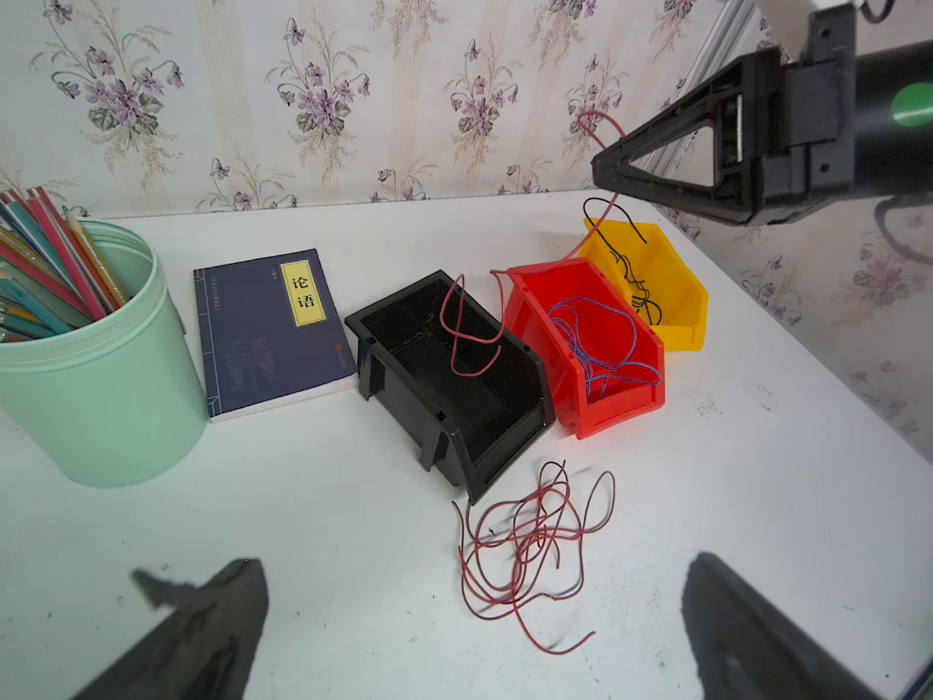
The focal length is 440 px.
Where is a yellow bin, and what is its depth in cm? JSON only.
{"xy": [686, 296], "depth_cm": 56.6}
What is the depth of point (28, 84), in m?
0.432
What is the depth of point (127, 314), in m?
0.253
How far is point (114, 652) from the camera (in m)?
0.271
